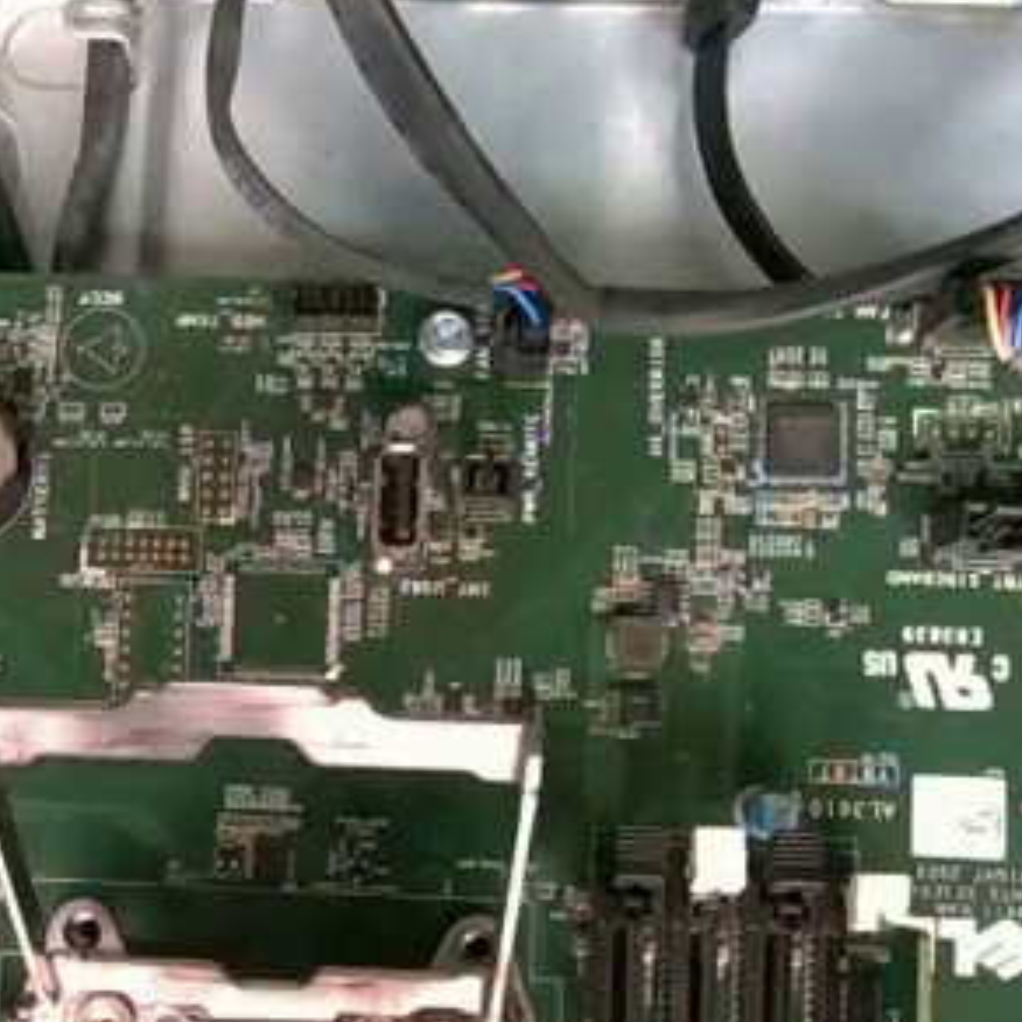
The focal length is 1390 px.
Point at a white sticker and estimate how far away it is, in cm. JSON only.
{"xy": [960, 813], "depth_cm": 19.3}
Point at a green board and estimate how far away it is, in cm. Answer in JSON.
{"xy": [670, 561], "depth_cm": 19.8}
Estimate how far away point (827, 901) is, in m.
0.18
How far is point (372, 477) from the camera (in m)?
0.20
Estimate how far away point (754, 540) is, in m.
0.20
